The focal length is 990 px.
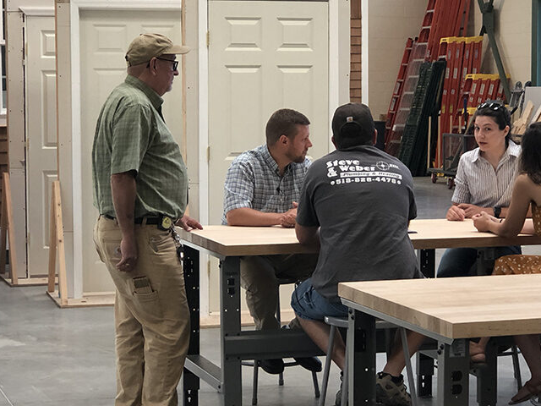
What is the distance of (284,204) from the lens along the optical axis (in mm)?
4914

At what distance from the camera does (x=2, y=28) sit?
9.92 metres

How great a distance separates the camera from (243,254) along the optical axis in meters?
4.02

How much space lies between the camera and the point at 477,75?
16.8 m

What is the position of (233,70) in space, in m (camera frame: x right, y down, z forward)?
(-0.24, -0.87, 6.52)

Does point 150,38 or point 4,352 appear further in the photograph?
point 4,352

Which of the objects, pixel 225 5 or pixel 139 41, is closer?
pixel 139 41

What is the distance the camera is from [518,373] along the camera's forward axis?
514cm

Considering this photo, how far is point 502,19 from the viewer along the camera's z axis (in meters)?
17.1

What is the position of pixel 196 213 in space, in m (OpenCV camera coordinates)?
(-0.49, 0.07, 6.61)

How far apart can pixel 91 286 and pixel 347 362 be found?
4295 mm

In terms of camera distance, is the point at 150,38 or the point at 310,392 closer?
the point at 150,38

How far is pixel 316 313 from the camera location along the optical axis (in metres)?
4.10

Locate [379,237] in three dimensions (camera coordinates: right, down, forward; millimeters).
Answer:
(428, 134, 3848)

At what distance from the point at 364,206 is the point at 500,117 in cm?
157

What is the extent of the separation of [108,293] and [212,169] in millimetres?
1699

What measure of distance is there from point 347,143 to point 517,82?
12577 millimetres

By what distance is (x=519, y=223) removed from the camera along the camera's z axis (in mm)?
4333

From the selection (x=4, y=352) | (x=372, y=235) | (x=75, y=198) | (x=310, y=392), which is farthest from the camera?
(x=75, y=198)

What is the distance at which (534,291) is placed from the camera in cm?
311

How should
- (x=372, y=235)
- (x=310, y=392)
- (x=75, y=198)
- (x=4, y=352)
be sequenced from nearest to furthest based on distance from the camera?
(x=372, y=235)
(x=310, y=392)
(x=4, y=352)
(x=75, y=198)

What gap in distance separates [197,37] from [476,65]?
11.8 m

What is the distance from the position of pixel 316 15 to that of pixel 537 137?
2.62 meters
